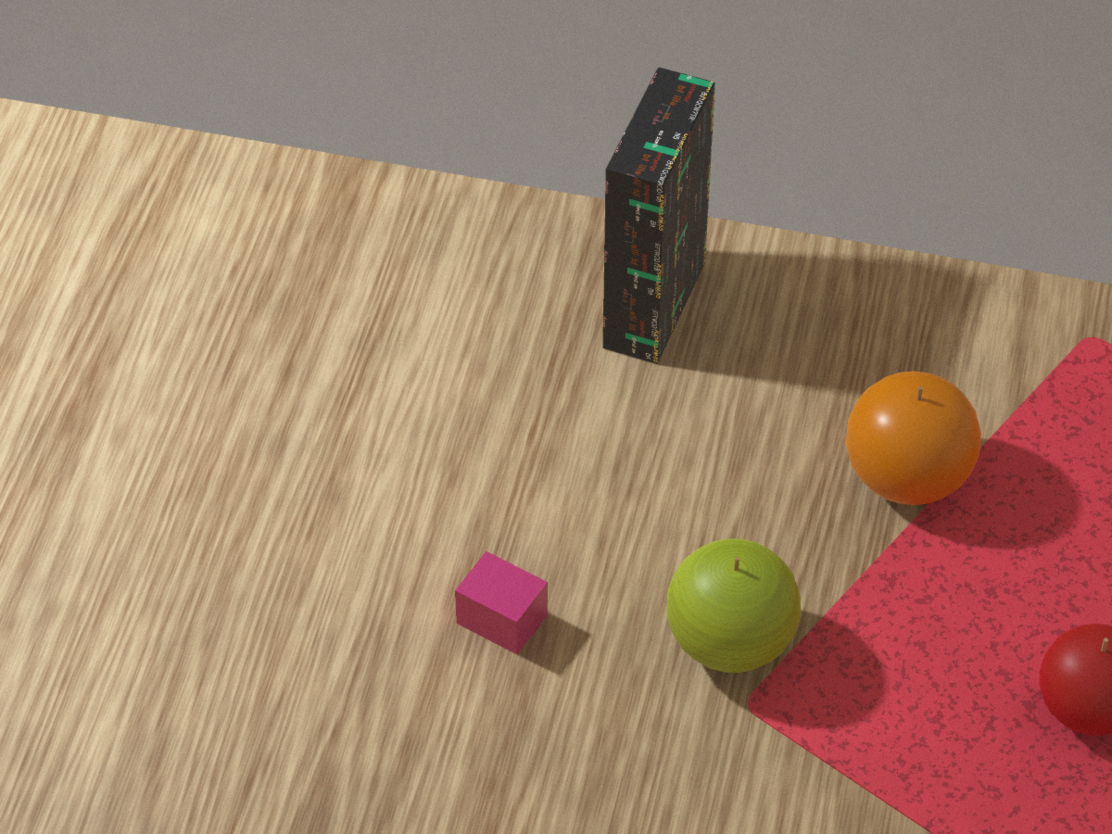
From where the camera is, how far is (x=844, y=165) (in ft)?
10.641

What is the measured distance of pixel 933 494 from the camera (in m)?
1.791

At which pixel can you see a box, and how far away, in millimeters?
(657, 214), 1792 millimeters

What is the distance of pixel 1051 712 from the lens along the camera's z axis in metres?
1.709

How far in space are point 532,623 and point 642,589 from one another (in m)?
0.073

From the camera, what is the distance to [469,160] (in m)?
3.248

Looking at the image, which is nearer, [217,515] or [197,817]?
[197,817]

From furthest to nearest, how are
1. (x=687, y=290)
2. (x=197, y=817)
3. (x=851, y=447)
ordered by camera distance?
(x=687, y=290) > (x=851, y=447) > (x=197, y=817)

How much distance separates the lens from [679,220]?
72.39 inches

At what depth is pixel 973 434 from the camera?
5.872ft

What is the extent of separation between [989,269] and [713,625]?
37.6cm

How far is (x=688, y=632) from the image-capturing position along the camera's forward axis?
5.623ft

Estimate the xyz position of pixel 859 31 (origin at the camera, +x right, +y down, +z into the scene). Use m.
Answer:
(0.337, -0.428, 3.372)

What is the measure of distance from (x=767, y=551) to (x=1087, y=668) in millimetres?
191

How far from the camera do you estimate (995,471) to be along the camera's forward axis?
6.046 ft

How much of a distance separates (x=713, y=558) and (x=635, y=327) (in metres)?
0.215

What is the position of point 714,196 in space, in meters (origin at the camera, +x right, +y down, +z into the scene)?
(0.168, -0.233, 3.215)

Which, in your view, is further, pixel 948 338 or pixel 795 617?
pixel 948 338
